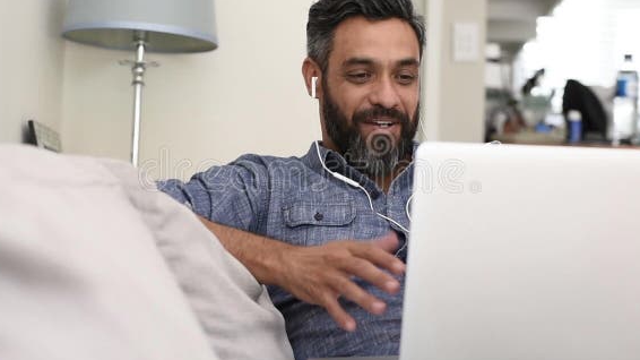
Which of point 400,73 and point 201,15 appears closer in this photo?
point 400,73

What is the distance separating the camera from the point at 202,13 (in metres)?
2.51

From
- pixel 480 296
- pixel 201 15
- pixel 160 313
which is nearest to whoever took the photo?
pixel 160 313

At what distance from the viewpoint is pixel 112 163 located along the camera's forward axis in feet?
3.60

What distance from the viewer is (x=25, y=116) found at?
2.40 meters

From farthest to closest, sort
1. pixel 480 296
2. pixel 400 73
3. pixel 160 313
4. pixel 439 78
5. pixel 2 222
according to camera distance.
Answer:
pixel 439 78 > pixel 400 73 > pixel 480 296 > pixel 160 313 > pixel 2 222

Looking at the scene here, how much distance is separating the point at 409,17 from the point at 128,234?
4.10 feet

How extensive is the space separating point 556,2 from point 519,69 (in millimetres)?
833

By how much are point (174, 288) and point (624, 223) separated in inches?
24.1

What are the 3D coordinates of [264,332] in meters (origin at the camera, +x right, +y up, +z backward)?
(-0.07, -0.20, -1.38)

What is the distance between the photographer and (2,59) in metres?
2.20

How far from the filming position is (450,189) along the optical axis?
1.19 m

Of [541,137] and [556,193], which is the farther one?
[541,137]

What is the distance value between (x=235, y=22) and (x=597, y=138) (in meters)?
1.85

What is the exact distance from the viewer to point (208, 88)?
2.83 meters

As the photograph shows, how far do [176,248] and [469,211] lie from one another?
13.5 inches

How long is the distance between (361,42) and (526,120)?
290cm

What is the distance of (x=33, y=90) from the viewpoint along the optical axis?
2456mm

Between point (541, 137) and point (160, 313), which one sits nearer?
point (160, 313)

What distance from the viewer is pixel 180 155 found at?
2812mm

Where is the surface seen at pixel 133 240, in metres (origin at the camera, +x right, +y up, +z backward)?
(-0.16, -0.05, -0.90)

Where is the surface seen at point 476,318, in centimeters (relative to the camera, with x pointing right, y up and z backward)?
(19, -16, -123)

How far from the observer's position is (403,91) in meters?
1.98
